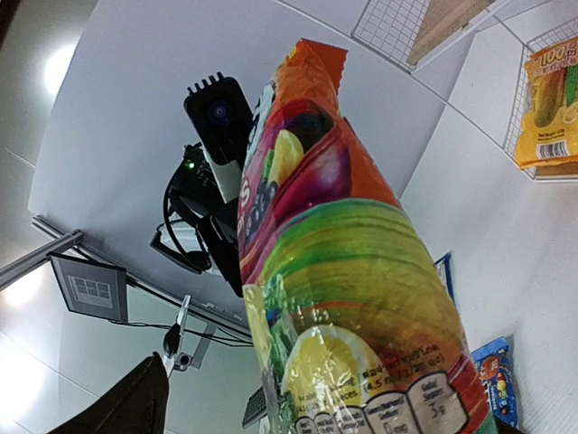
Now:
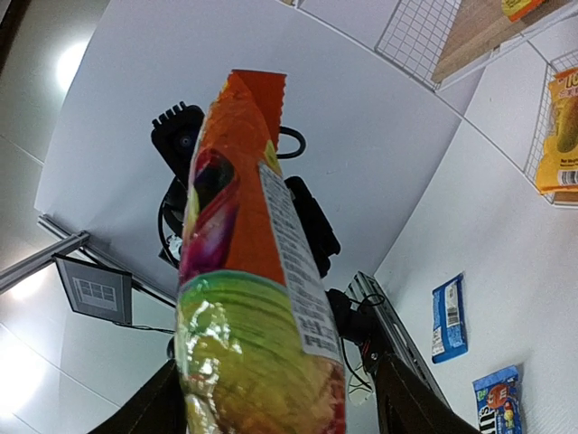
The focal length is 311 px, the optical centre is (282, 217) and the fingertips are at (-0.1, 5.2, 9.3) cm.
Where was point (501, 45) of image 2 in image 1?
[469, 23]
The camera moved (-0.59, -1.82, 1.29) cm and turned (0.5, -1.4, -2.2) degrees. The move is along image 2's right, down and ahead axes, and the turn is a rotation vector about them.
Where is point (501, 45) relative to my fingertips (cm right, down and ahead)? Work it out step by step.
Same point in image 1: (469, 23)
Lens distortion: too large to triangulate
Depth by eye: about 17.0 cm
Right of the camera: about 16.6 cm
Down from the camera: about -13.0 cm
From the fingertips = (right, down, depth) - fingertips = (16.6, -13.0, 17.0) - (-0.1, 5.2, 9.3) = (16.7, -18.2, 7.7) cm
Between the fingers? no
